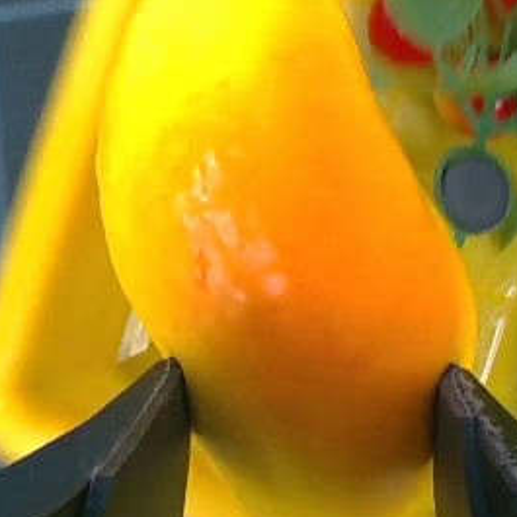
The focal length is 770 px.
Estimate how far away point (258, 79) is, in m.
0.124
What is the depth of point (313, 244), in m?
0.122
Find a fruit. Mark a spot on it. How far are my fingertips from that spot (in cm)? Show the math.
Where the fingertips would meet: at (312, 386), depth ≈ 14.9 cm
Fruit: at (287, 260), depth ≈ 12.1 cm
Forward = object depth - fingertip depth = 12.1 - 14.9 = -2.8 cm
Right of the fingertips ≈ -0.3 cm
Down from the fingertips ≈ -2.3 cm
Straight-line distance = sqrt(forward^2 + right^2 + down^2) = sqrt((-2.8)^2 + (-0.3)^2 + (-2.3)^2) = 3.6 cm
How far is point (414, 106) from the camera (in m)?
0.219
